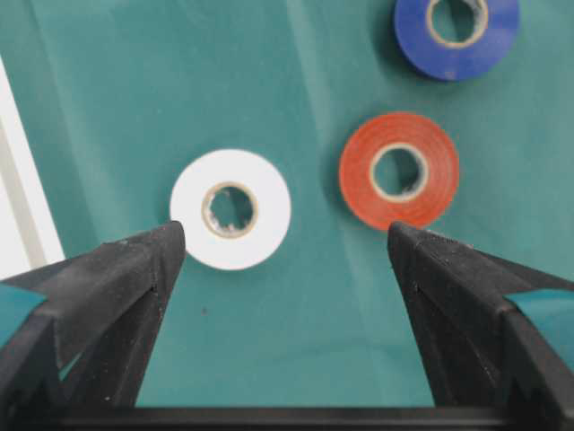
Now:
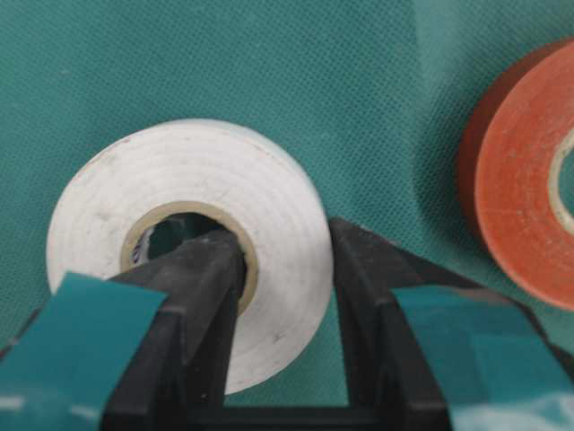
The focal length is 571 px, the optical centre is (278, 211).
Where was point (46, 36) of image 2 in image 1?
[157, 129]
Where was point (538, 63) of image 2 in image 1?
[359, 129]
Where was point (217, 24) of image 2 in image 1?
[230, 120]
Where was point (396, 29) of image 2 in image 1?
[306, 117]
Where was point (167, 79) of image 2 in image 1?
[209, 144]
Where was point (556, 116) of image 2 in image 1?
[369, 149]
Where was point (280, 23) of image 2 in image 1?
[256, 118]
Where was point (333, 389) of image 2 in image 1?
[292, 283]
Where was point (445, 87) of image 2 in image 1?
[329, 140]
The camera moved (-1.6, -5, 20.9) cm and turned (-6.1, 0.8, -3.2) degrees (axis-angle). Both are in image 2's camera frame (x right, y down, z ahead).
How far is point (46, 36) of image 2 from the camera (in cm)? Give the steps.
Match in image 1: (157, 129)
Lens distortion: small
Without the rotation = (157, 129) rotated by (6.1, -0.8, 3.2) degrees = (152, 58)
Disparity in x = 152 - 46 = 106 px
Pixels from centre = 152 - 278 = -126 px
Depth = (focal length * move right - pixels from centre * move ahead) / disparity = (571 * (-1.6) - (-126) * 20.9) / 106 = (-913.6 - (-2633.4)) / 106 = 1719.8 / 106 = 16.2 cm
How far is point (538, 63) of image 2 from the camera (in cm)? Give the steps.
Match in image 1: (359, 129)
Lens distortion: small
Without the rotation = (359, 129) rotated by (6.1, -0.8, 3.2) degrees = (359, 71)
Disparity in x = 359 - 538 = -179 px
Pixels from centre = 359 - 278 = 81 px
Depth = (focal length * move right - pixels from centre * move ahead) / disparity = (571 * (-1.6) - 81 * 20.9) / (-179) = (-913.6 - 1692.9) / (-179) = -2606.5 / (-179) = 14.6 cm
